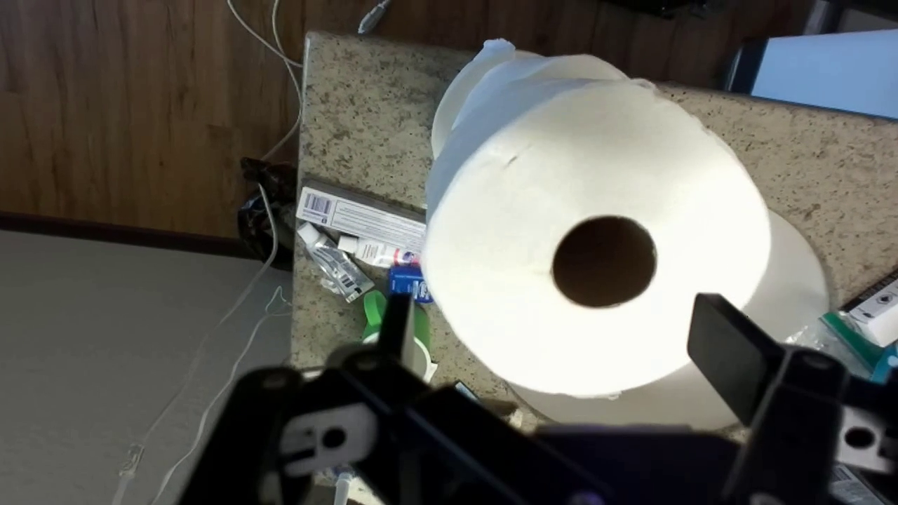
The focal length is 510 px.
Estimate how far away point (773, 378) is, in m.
0.110
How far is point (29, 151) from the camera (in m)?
1.329
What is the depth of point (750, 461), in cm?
7.7
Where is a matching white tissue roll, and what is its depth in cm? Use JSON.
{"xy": [597, 211], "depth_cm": 19.8}
